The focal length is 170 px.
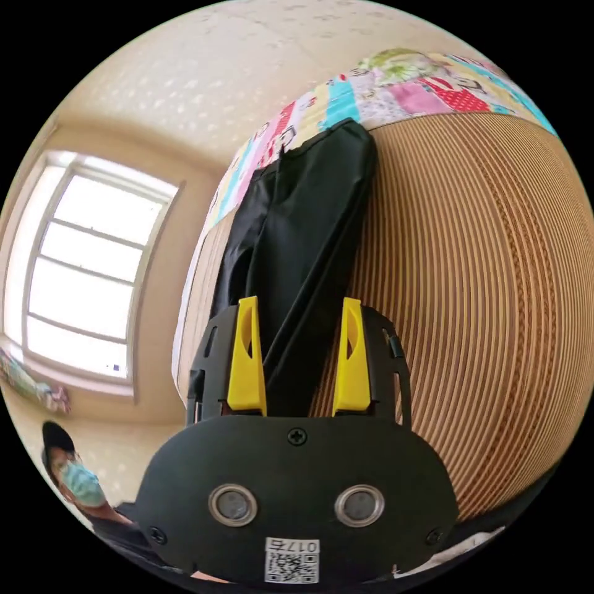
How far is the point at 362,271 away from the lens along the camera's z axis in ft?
0.551

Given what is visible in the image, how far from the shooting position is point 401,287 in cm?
13.8

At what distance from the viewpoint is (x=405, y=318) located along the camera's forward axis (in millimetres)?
131

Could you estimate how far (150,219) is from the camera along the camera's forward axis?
97.3 centimetres

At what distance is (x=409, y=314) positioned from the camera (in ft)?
0.422
